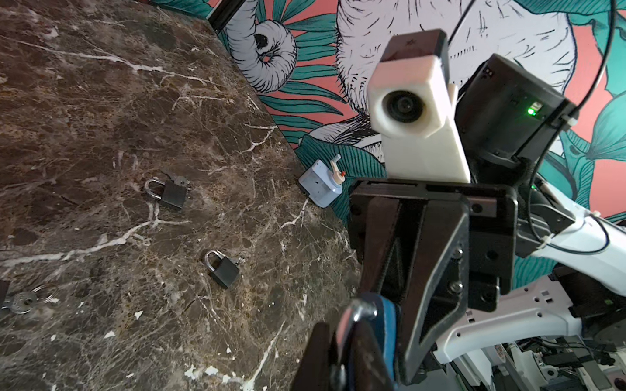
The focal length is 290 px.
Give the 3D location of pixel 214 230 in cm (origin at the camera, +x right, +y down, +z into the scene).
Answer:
(-14.1, 4.6, 45.0)

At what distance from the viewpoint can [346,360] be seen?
0.08 m

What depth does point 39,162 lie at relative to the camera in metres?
0.33

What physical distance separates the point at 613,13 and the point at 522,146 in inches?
20.49

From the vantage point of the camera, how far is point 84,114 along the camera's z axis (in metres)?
0.39

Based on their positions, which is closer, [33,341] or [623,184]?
[33,341]

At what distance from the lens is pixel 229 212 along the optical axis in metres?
0.49

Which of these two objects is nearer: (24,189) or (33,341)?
(33,341)

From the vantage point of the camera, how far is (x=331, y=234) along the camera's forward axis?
67.9cm

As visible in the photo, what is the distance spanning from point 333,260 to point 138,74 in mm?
471

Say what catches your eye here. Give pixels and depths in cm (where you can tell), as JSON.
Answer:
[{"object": "thin black cable", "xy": [613, 7]}, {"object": "green light", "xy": [533, 111], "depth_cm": 18.5}]

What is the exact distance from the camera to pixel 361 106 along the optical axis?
70.4 cm

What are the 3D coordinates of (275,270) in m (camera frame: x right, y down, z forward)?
(-0.059, 0.113, 0.501)

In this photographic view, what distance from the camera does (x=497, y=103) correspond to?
19.6 cm

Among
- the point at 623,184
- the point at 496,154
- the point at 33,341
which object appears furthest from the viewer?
the point at 623,184

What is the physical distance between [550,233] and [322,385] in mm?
285

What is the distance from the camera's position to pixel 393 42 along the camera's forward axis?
0.14m

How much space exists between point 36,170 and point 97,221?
0.07 m
